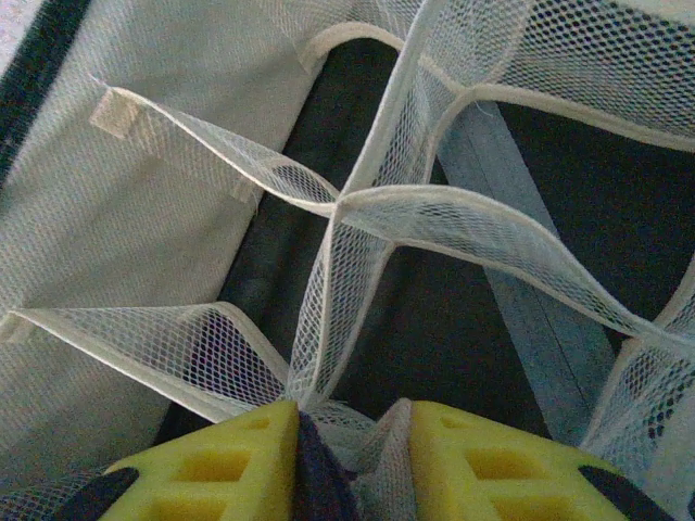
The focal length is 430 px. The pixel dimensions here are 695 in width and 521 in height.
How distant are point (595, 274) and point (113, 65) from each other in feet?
0.51

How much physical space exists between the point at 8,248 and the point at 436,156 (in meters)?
0.14

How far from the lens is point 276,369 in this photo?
154 mm

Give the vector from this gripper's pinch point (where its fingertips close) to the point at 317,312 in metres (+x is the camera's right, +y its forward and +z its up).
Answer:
(-0.009, 0.009, 0.023)

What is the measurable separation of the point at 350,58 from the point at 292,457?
0.16m

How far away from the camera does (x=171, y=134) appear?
13.4 centimetres

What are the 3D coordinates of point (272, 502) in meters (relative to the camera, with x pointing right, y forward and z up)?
(-0.012, 0.065, -0.037)

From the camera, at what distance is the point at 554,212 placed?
0.14 metres

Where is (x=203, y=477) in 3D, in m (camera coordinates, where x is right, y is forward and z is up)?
(-0.025, 0.072, -0.036)

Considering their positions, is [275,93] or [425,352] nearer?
[425,352]

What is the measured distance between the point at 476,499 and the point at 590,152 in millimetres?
131

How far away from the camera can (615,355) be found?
131 millimetres

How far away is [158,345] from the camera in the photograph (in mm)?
130

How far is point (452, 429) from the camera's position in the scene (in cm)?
7.5

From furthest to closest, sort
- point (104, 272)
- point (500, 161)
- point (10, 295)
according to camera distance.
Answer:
1. point (500, 161)
2. point (104, 272)
3. point (10, 295)

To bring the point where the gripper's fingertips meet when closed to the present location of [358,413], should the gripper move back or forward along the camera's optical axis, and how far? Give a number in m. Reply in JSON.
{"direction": "forward", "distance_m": 0.051}

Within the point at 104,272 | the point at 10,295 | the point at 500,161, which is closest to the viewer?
the point at 10,295

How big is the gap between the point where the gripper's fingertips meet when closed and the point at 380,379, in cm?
6.1

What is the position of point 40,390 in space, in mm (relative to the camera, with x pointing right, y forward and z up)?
(-91, 125, -37)

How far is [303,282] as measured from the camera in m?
0.17

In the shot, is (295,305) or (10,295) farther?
(295,305)

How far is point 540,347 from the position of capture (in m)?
0.14

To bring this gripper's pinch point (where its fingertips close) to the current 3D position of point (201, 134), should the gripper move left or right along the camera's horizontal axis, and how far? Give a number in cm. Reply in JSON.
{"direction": "left", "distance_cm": 3.8}

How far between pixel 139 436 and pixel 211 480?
10.9 centimetres

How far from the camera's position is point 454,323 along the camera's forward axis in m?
0.15

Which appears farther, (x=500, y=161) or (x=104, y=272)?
(x=500, y=161)

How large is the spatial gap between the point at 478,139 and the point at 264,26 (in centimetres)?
8.7
